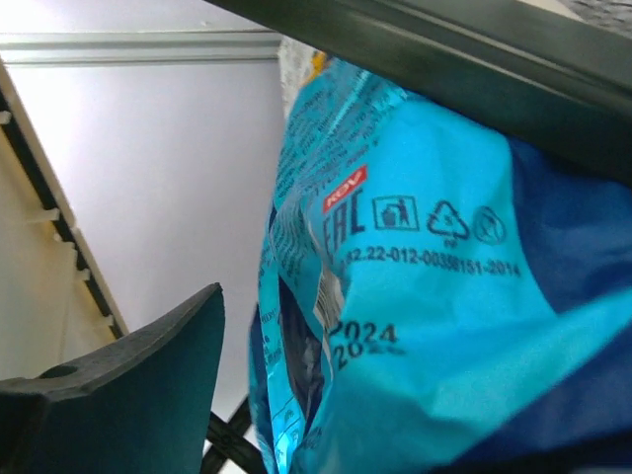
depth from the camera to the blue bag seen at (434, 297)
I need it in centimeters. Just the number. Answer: 6.5
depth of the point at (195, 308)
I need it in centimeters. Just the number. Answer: 11.5
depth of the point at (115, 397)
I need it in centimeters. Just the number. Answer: 6.4
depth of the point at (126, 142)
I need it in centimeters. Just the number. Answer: 53.1
